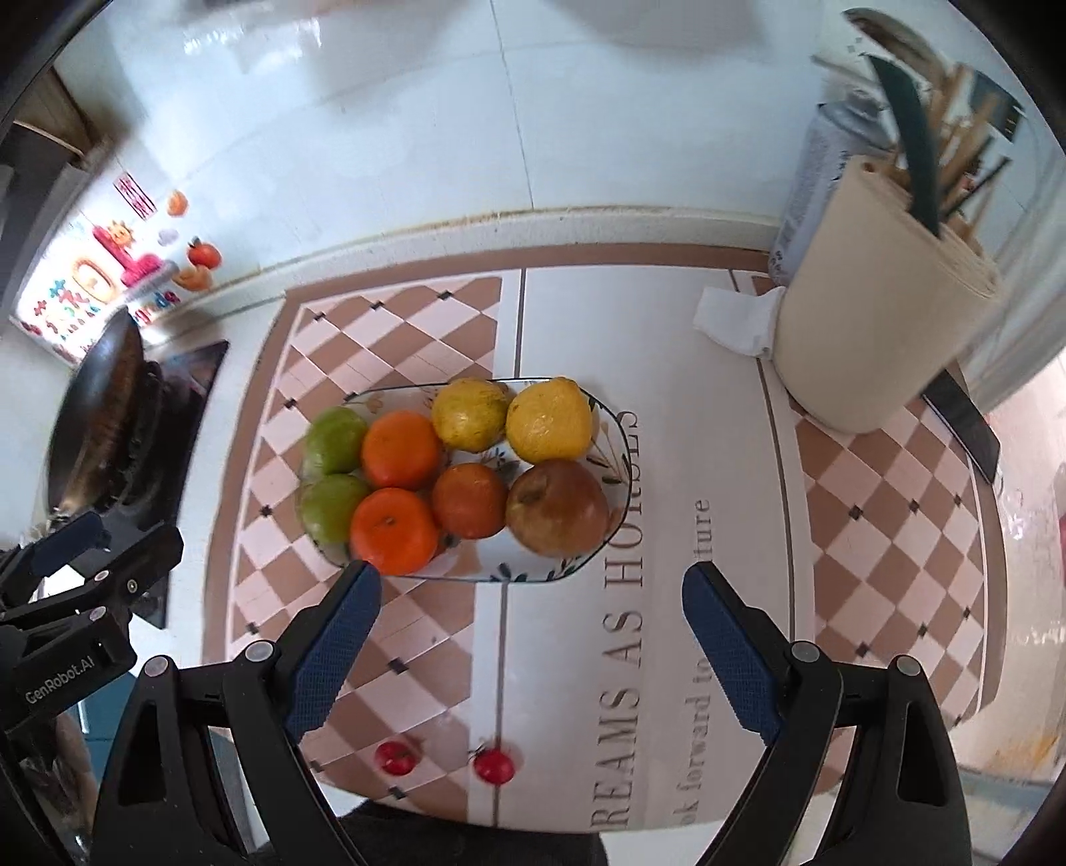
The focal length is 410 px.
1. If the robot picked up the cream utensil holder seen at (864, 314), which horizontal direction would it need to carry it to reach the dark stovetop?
left
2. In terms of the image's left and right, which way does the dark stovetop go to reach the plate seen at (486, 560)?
right
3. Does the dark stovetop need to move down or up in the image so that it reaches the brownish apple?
down
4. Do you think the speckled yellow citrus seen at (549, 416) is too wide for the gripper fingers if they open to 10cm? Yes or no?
no
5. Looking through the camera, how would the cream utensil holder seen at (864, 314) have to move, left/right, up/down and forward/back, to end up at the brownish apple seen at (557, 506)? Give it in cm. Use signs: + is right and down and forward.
(-21.4, 12.8, 4.5)
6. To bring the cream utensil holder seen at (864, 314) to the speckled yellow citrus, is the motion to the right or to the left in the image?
left
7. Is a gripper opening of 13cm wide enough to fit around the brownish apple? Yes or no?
yes
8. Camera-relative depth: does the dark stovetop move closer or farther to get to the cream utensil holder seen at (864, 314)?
closer
